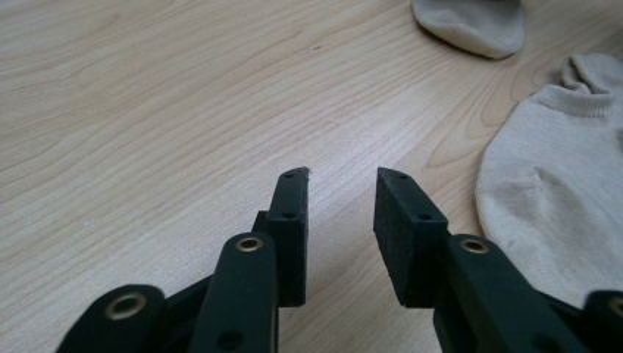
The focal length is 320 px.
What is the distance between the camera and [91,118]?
174mm

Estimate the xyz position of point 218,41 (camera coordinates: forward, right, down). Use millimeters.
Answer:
(212, -62, -90)

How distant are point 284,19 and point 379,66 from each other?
0.080 meters

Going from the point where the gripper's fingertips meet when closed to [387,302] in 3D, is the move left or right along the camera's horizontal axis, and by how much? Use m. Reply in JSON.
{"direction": "right", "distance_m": 0.020}

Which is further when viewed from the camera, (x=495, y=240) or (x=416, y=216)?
(x=495, y=240)

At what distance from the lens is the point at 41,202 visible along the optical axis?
0.480 ft

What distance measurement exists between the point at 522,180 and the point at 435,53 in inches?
4.14

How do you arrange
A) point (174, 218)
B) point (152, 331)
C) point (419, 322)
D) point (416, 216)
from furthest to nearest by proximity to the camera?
point (174, 218) > point (419, 322) > point (416, 216) > point (152, 331)

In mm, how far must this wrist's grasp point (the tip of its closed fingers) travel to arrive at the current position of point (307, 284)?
41

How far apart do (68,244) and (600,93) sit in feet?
0.890

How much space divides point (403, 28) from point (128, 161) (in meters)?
0.194

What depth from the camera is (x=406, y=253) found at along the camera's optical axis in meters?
0.077

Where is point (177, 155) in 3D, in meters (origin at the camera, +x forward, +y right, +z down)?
(0.162, -0.068, -0.011)

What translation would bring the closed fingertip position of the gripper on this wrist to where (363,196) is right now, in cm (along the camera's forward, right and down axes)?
(3.7, 1.5, 0.2)

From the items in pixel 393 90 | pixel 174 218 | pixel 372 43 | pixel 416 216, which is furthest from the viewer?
pixel 372 43

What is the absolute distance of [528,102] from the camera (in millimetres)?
180

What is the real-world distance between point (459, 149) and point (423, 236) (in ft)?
0.358

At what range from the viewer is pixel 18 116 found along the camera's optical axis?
173 mm

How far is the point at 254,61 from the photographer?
7.94 inches

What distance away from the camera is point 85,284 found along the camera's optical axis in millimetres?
127

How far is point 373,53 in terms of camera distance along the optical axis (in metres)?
0.207

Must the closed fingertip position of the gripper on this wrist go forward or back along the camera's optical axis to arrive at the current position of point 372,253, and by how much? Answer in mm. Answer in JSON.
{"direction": "forward", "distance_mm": 22}

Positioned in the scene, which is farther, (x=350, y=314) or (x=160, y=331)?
(x=350, y=314)

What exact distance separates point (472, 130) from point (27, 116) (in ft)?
0.800

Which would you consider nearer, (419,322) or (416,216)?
(416,216)

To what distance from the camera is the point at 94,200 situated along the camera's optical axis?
147 millimetres

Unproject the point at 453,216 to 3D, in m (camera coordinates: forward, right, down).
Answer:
(0.146, 0.065, 0.018)
